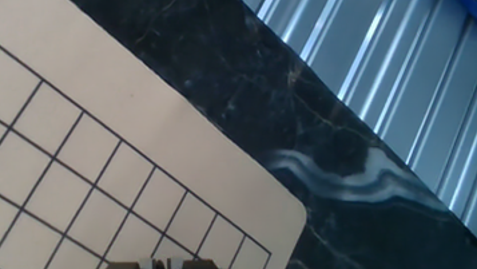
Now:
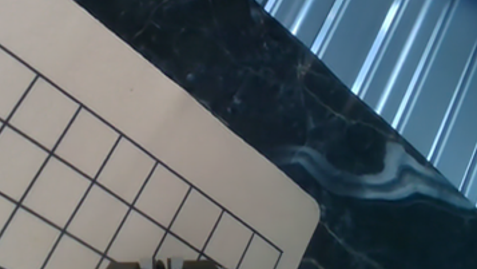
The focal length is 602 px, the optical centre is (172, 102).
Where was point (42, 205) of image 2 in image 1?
[44, 209]
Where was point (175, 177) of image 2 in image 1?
[172, 181]
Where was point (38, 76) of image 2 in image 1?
[42, 82]
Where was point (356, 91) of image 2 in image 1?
[341, 98]
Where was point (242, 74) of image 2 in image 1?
[236, 80]
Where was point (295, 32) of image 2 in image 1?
[287, 40]
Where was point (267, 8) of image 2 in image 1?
[261, 17]
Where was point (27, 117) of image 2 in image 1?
[31, 122]
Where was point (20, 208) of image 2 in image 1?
[23, 212]
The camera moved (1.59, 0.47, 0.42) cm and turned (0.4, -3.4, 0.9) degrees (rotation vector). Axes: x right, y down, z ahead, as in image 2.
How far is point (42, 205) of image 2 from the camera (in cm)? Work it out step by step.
In image 1: (44, 209)
Lens distortion: small
Corrected for the turn = (44, 209) rotated by (-0.4, 3.4, -0.9) degrees = (82, 214)
Shift in x = 82 - 42 = 40 px
Pixels from centre = 82 - 172 = -90 px
Depth = (focal length · move right - pixels from centre · move ahead) / shift = (602 · 1.59 - (-90) · 0.42) / 40 = (957.18 - (-37.8)) / 40 = 994.98 / 40 = 24.9 cm
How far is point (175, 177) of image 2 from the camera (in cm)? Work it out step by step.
In image 1: (172, 181)
Lens distortion: small
Corrected for the turn = (172, 181) rotated by (-0.4, 3.4, -0.9) degrees = (209, 185)
Shift in x = 209 - 175 = 34 px
Pixels from centre = 209 - 172 = 37 px
Depth = (focal length · move right - pixels from centre · move ahead) / shift = (602 · 1.59 - 37 · 0.42) / 34 = (957.18 - 15.54) / 34 = 941.64 / 34 = 27.7 cm
